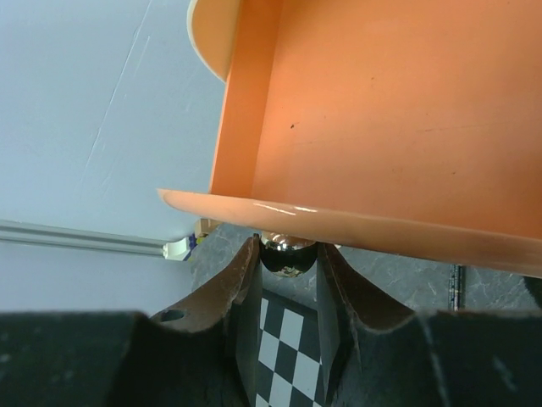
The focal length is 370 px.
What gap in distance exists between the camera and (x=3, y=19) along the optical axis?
354 millimetres

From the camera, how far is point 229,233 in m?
0.645

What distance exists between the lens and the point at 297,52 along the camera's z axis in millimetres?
210

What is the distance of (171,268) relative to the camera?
82.1 cm

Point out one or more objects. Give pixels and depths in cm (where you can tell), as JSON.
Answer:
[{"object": "orange drawer", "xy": [445, 110]}, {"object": "small metal knob", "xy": [285, 248], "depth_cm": 12.5}]

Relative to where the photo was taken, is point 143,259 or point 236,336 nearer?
point 236,336

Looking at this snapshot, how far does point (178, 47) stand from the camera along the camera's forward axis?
0.390 metres

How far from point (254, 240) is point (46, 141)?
1.569ft

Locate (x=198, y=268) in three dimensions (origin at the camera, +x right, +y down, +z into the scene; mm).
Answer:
(-143, 129, 739)

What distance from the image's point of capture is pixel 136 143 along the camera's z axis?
1.715 feet

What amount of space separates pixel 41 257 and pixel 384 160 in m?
0.725

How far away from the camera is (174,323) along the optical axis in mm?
67

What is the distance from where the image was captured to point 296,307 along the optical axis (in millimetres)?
405

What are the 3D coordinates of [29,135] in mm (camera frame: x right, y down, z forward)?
(-310, -88, 489)

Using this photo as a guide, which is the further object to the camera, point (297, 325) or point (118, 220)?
point (118, 220)

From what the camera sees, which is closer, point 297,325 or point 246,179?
point 246,179

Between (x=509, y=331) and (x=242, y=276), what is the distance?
7.6 cm

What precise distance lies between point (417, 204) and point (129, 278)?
2.391ft
